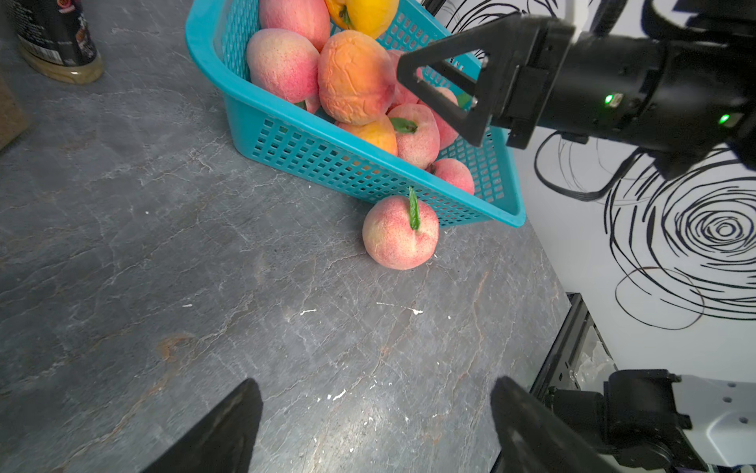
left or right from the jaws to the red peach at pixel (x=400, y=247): Right.
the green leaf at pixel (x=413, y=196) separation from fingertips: 18.9 centimetres.
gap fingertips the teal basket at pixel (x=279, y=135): 18.4 centimetres.
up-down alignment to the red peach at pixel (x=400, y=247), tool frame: Down: 3.2 centimetres.
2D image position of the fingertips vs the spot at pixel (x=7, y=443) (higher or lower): Higher.
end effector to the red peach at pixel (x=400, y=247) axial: 15.9 centimetres.
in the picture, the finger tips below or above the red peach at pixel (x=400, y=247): Below.
